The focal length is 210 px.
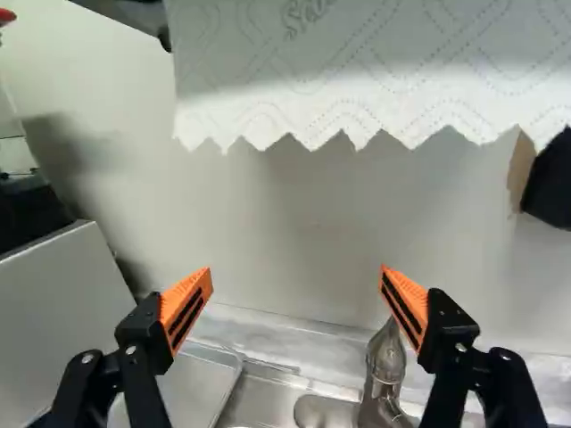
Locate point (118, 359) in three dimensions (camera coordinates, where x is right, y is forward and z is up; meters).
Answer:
(-0.084, 0.100, -0.065)

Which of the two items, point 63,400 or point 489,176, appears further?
point 489,176

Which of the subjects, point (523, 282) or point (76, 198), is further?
point (76, 198)

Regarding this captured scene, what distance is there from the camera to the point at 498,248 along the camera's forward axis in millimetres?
276

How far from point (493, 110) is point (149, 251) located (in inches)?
22.08

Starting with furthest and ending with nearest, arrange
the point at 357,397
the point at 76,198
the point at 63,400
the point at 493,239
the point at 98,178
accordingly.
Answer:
the point at 76,198
the point at 98,178
the point at 357,397
the point at 493,239
the point at 63,400

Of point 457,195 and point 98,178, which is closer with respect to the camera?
point 457,195

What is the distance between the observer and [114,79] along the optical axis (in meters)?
0.321

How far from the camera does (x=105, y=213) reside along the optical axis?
45.1 cm

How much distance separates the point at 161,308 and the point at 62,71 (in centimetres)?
48.7

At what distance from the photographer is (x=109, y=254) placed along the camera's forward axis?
1.270 feet

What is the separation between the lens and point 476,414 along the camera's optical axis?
1.085 feet

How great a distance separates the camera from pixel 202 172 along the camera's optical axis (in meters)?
0.347

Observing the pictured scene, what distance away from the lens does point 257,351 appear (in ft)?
1.495

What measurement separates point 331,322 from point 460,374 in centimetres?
34.1

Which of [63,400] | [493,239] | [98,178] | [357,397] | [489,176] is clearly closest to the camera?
[63,400]

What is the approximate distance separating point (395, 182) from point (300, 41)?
226mm

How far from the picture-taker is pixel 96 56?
1.030 ft

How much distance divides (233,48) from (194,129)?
0.143 feet

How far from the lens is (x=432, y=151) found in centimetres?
25.2

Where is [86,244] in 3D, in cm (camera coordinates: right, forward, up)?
(-34.6, 35.1, -3.7)

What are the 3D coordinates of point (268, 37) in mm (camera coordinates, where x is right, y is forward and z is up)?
(-12, 97, 86)

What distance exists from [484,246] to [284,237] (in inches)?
11.08
